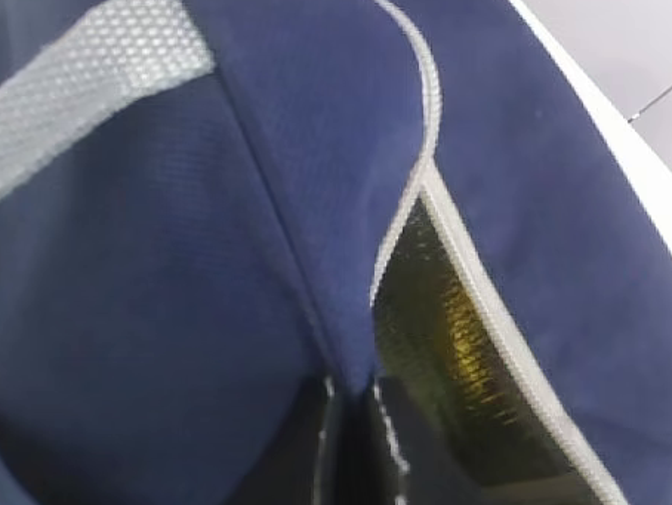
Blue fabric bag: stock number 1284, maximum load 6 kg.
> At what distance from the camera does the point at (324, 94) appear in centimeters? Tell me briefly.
Close to 10.8 centimetres.
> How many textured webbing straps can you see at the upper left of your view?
One strap
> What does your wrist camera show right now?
A close-up of a dark blue fabric bag with pale trim and a webbing strap, partly open to show a shiny lining, with dark gripper fingers at the bottom edge.
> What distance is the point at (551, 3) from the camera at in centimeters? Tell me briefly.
Close to 89.1 centimetres.
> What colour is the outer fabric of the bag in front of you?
The outer fabric is dark blue.
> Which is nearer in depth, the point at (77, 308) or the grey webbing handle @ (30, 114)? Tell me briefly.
the grey webbing handle @ (30, 114)
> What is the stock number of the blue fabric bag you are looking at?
1284
